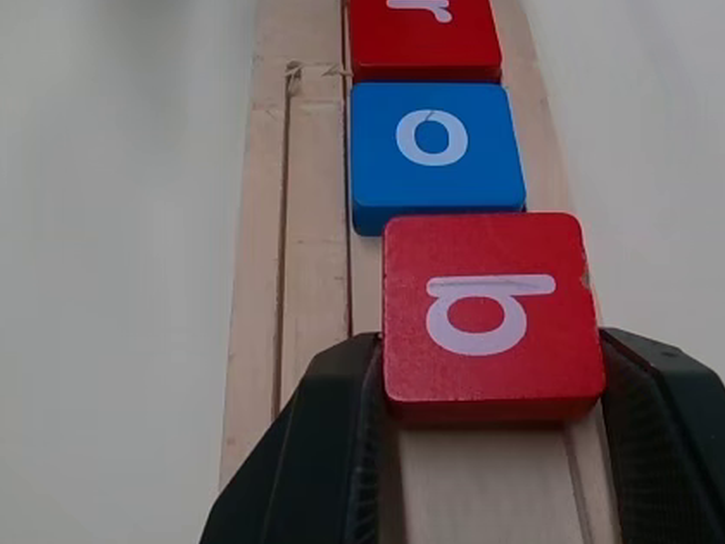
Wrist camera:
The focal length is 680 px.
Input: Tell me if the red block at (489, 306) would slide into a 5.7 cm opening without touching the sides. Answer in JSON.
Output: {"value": true}
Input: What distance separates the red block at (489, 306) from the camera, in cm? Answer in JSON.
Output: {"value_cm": 9.4}
